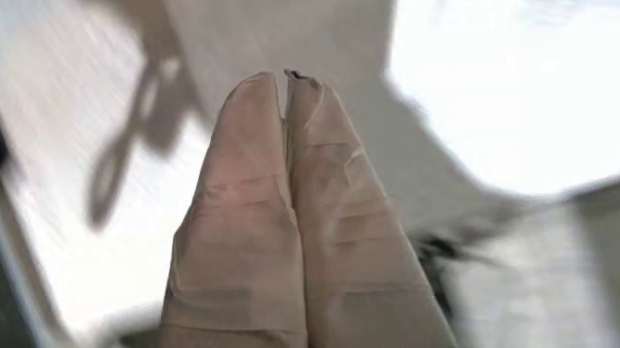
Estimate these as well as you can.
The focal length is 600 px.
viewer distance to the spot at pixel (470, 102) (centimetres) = 30
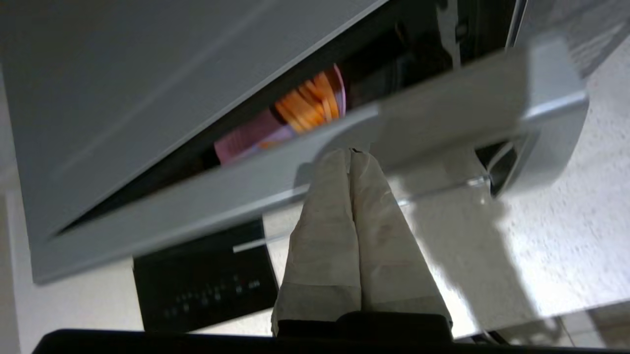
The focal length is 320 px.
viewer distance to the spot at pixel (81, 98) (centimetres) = 25
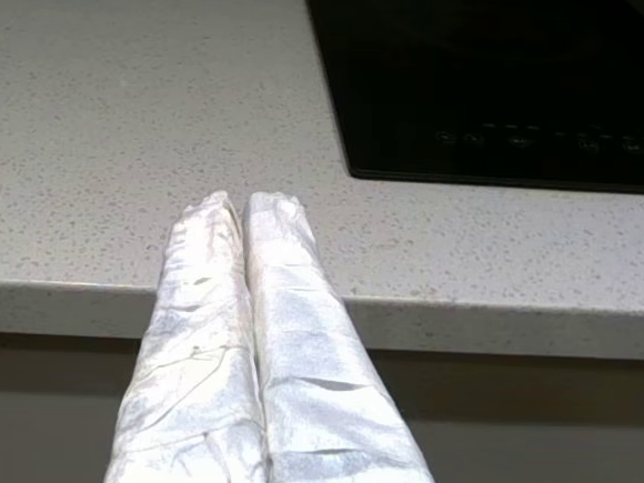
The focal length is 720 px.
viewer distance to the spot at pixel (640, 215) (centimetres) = 47
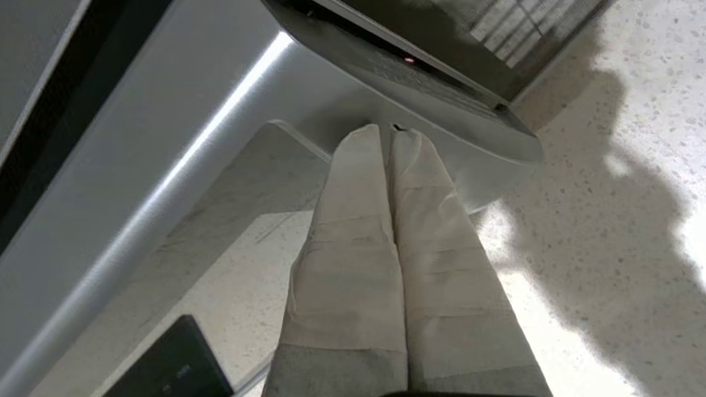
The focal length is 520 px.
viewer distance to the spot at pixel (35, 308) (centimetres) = 14
